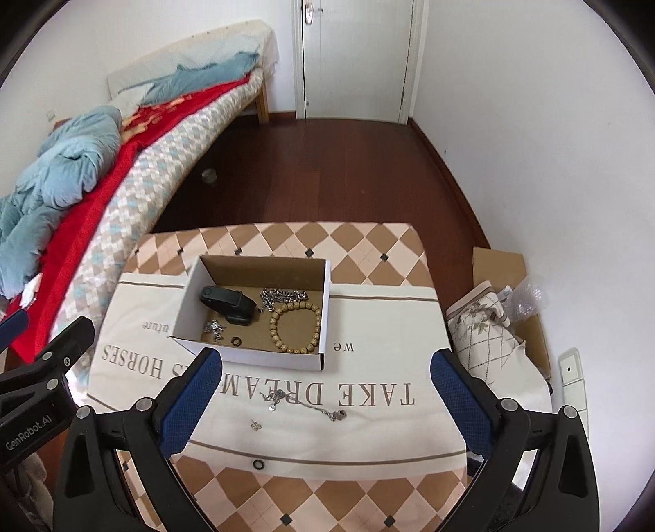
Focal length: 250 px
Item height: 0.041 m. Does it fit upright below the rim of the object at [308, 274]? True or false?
true
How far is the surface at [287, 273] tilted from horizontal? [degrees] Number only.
87
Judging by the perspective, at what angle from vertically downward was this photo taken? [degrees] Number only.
37
